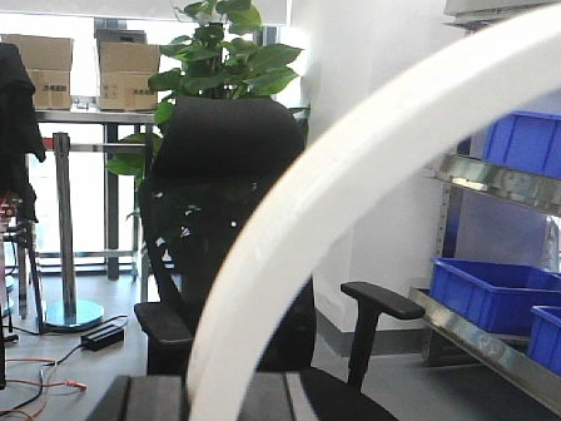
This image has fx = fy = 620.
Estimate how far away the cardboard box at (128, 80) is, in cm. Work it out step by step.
True size: about 26.4 cm
Endpoints: (128, 110), (129, 43)
Size in the image = sqrt((129 - 128)^2 + (110 - 43)^2) = 67 px
Depth = focal length * true size / size in the image = 620 * 26.4 / 67 = 244.3 cm
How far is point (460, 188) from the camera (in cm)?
226.8
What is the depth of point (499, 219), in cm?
247.3
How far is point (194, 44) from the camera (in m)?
2.58
